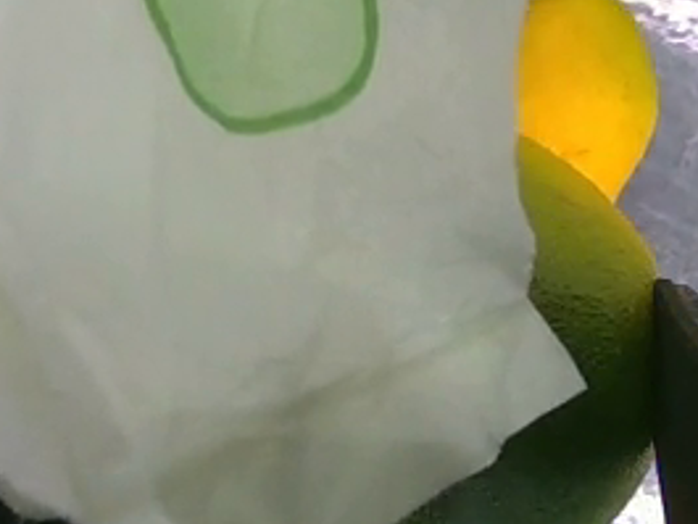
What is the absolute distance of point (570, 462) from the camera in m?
0.129

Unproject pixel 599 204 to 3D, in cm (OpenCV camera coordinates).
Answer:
(3.4, -0.8, 13.9)

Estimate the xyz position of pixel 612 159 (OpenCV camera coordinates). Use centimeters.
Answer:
(4.8, -1.9, 18.3)

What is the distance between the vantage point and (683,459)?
12.4 cm

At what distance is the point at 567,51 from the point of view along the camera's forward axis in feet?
0.582

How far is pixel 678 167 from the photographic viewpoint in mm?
249

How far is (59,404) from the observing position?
0.074 m

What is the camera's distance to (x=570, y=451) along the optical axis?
12.8 cm

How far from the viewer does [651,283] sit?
5.53 inches

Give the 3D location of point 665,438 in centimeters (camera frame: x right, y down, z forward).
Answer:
(4.1, 2.3, 13.4)

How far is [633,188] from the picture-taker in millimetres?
250

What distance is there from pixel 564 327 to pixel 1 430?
7.2cm

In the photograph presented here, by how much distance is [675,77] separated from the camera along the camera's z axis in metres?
0.245
